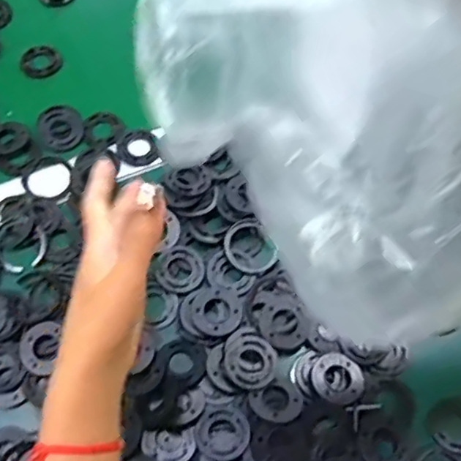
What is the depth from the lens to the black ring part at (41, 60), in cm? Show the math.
Opposite edges: (20, 62), (62, 62)
True size parallel to the image plane ≈ 4.6 cm
Apparent size = 62 - 20 = 42 px
Focal length ≈ 570 px
Distance from the camera = focal length * true size / apparent size = 570 * 4.6 / 42 = 62.4 cm
